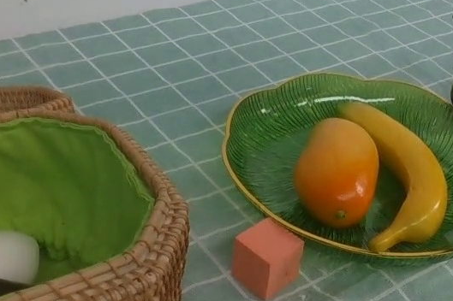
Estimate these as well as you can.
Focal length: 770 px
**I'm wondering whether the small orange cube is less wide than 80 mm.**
yes

